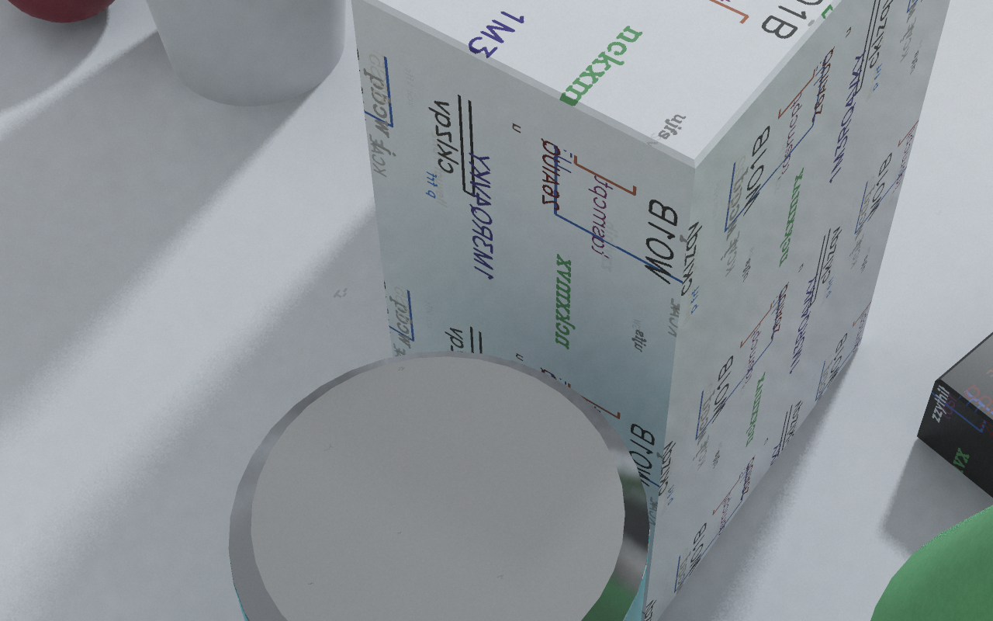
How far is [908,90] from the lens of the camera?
1.124ft

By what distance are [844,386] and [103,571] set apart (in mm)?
185

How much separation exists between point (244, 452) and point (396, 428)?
0.492 ft

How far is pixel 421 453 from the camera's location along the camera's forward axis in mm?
269

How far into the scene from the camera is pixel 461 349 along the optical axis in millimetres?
339

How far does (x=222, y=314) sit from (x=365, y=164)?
6.2 cm

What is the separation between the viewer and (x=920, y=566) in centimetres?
22.7

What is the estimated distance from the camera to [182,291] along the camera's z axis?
0.444 m

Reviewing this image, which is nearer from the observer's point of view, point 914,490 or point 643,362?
point 643,362

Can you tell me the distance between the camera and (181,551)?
39.7 centimetres

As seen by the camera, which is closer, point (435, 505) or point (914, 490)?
point (435, 505)

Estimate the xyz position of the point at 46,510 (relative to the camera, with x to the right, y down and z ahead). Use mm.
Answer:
(-108, 48, 405)

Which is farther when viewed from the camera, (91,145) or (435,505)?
(91,145)

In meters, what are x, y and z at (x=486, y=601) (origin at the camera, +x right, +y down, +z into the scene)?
(-0.001, 0.043, 0.253)

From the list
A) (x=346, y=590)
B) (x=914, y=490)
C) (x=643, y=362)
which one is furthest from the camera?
(x=914, y=490)

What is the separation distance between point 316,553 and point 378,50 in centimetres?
8.5

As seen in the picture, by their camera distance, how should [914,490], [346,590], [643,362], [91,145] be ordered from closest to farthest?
1. [346,590]
2. [643,362]
3. [914,490]
4. [91,145]

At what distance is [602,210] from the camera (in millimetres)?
276

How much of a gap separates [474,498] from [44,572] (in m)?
0.169

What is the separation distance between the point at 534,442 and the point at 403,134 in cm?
6.3

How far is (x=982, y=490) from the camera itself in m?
0.403

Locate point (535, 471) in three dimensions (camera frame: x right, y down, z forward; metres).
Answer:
(0.006, 0.025, 0.266)

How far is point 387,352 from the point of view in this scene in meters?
0.431
